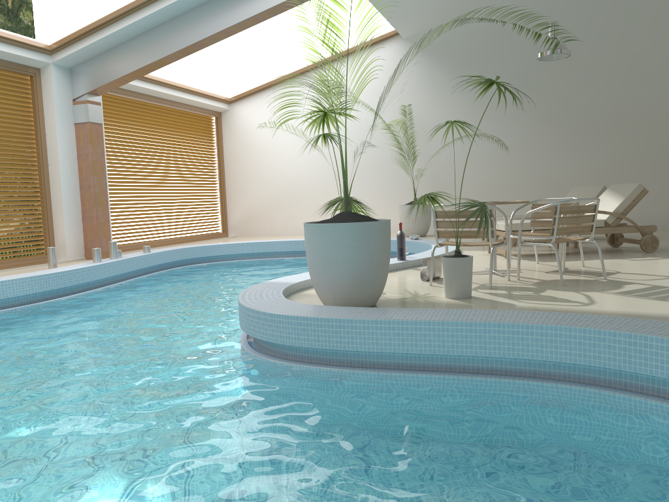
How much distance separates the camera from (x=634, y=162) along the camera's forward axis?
11.1m

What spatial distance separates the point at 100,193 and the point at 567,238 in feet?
23.8

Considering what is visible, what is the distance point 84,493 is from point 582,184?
11109mm

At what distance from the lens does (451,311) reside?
365 cm

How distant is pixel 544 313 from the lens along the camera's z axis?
3479mm

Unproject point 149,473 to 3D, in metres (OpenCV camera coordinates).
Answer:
(-0.74, 0.90, 2.34)

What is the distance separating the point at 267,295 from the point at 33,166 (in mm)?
6381

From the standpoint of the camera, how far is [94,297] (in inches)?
280

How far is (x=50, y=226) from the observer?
358 inches

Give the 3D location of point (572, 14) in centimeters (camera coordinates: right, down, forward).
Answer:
(459, -456, 1116)

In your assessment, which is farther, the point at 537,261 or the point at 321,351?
the point at 537,261

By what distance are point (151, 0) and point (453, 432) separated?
760cm

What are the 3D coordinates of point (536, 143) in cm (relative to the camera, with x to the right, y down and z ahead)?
(405, -215, 1161)

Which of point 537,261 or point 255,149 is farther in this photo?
point 255,149

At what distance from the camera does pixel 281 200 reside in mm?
13626

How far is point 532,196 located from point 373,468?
1037 cm

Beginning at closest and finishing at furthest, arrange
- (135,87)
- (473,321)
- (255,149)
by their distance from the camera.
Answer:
1. (473,321)
2. (135,87)
3. (255,149)

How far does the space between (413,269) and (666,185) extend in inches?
280

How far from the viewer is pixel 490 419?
2.75 m

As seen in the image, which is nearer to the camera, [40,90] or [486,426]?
[486,426]

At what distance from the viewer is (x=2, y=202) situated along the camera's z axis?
858 centimetres

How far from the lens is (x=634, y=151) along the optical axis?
11028 millimetres

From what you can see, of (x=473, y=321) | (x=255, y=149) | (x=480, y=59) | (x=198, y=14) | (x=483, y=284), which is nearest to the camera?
(x=473, y=321)
